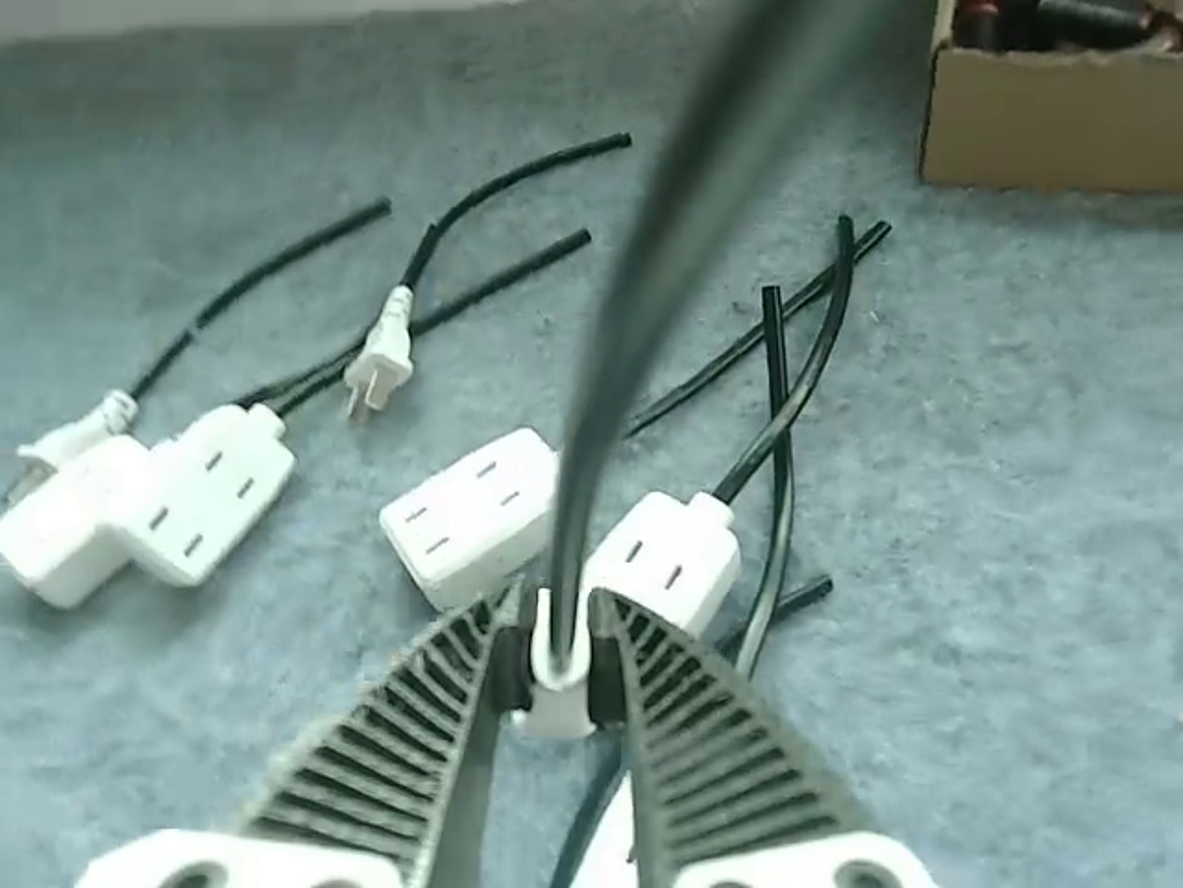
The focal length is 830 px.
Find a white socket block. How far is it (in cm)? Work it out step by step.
Pixel: (63, 550)
Edge pixels: (18, 578), (145, 476)
Apparent size = sqrt((145 - 18)^2 + (578 - 476)^2) = 163 px
Physical size: about 4.5 cm
Distance from the camera = focal length * physical size / apparent size = 830 * 4.5 / 163 = 22.9 cm
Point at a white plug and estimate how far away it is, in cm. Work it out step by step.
Pixel: (383, 365)
Edge pixels: (352, 417), (409, 318)
Apparent size = sqrt((409 - 352)^2 + (417 - 318)^2) = 114 px
Physical size: about 3.8 cm
Distance from the camera = focal length * physical size / apparent size = 830 * 3.8 / 114 = 27.7 cm
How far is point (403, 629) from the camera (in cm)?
22.4
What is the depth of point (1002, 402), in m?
0.235
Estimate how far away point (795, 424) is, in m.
0.243
